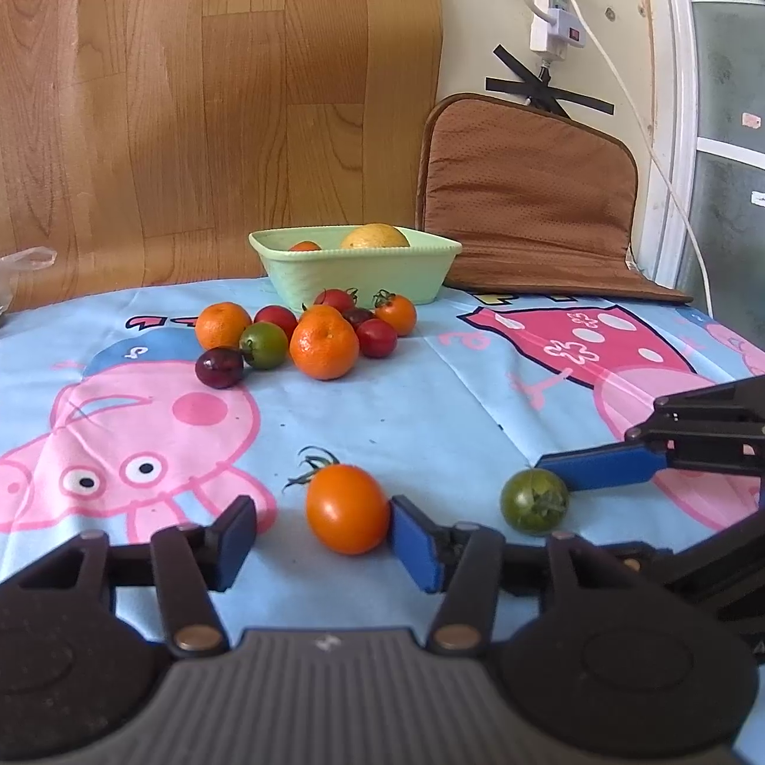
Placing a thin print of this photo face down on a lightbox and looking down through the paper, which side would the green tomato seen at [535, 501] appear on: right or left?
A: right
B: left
B: left
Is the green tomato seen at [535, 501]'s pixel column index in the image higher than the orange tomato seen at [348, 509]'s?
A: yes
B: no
A: yes
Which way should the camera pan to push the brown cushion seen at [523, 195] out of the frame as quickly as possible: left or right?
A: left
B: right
A: left
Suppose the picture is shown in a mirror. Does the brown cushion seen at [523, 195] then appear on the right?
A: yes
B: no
B: no
